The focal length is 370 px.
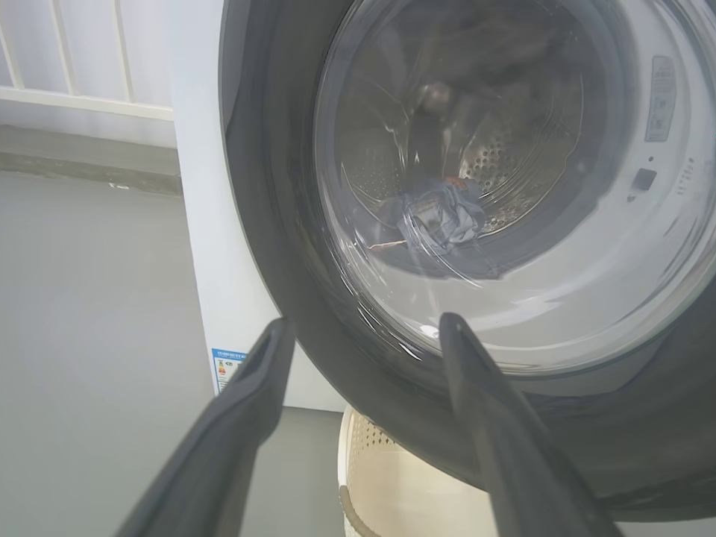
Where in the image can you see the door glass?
(533, 187)

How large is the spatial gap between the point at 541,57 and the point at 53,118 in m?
1.448

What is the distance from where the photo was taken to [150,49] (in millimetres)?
1013

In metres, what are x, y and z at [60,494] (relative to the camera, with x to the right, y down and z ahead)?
(-0.396, 0.299, 0.470)

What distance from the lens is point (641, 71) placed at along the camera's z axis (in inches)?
13.19

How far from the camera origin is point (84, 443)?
0.534 m

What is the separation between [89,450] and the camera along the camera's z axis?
1.723ft

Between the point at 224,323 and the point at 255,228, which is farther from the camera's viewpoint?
the point at 224,323

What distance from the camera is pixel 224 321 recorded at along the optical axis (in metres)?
0.510

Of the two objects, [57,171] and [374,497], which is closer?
[374,497]

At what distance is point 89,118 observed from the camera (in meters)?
1.183

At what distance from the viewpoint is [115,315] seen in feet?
2.527

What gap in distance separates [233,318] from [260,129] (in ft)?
0.876

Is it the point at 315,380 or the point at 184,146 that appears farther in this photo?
the point at 315,380

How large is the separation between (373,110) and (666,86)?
288 mm

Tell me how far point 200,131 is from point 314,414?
1.520 ft

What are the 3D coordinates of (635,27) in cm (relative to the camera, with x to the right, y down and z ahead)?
(25.3, -22.0, 31.6)

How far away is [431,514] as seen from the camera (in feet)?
1.639
